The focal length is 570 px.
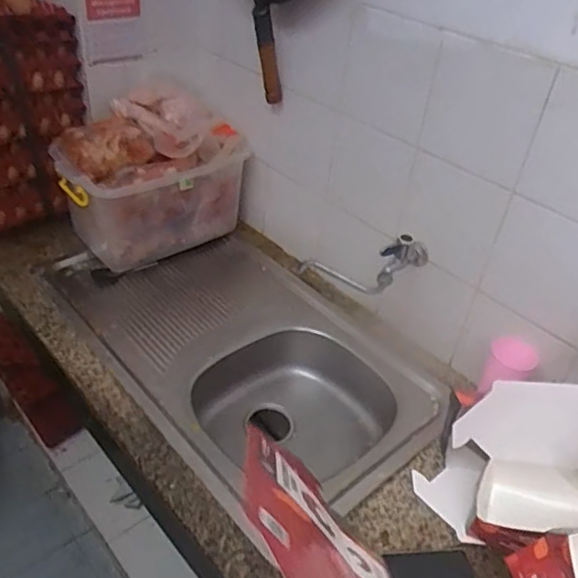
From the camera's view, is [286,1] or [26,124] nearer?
[286,1]

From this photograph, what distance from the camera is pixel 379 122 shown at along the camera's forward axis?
1.15 meters

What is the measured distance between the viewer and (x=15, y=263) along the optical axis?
4.579 ft

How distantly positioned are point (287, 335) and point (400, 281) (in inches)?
10.91

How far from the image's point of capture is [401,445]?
1032 millimetres

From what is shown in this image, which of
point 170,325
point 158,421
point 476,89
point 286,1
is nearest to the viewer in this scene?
point 476,89

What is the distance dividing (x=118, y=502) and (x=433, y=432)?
45.82 inches

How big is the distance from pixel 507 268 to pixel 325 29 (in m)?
0.59

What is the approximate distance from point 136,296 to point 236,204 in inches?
14.26

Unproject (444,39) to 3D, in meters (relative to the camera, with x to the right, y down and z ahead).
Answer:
(0.253, -0.405, 0.928)

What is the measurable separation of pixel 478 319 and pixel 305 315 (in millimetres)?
422

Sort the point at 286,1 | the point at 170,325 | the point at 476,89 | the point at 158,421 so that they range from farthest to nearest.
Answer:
the point at 170,325 → the point at 286,1 → the point at 158,421 → the point at 476,89

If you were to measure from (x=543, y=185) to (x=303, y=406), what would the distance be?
0.69m

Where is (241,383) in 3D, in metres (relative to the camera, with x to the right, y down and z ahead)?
(-0.102, 0.205, 1.238)

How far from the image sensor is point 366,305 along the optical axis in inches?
51.66

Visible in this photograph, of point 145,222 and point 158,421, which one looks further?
point 145,222

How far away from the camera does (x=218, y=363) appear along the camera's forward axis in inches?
46.61

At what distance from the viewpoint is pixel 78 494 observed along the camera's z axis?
5.993ft

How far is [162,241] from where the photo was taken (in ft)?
4.64

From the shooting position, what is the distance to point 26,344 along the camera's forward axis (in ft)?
5.21

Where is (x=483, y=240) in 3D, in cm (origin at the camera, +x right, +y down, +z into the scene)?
(35.6, -9.0, 104.7)

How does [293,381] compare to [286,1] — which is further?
[293,381]

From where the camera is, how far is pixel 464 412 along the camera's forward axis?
0.95 m
